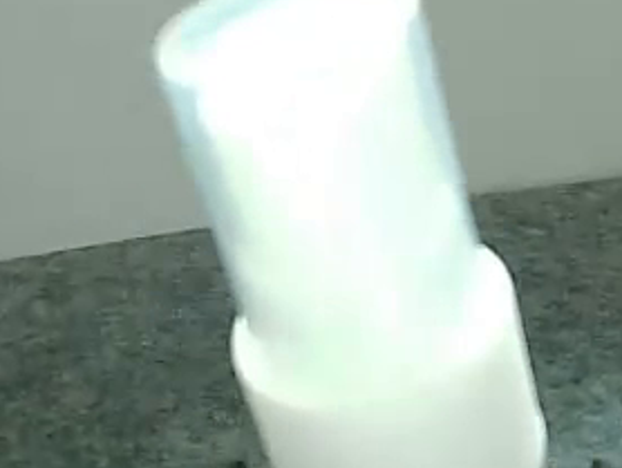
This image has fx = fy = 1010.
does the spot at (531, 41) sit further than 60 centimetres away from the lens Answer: nope
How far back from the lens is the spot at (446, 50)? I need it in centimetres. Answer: 30.9
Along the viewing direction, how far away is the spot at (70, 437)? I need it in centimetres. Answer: 23.7
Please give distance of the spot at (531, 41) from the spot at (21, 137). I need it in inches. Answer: 6.1
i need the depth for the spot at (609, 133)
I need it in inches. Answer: 13.7
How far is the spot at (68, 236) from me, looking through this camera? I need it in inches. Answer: 11.9
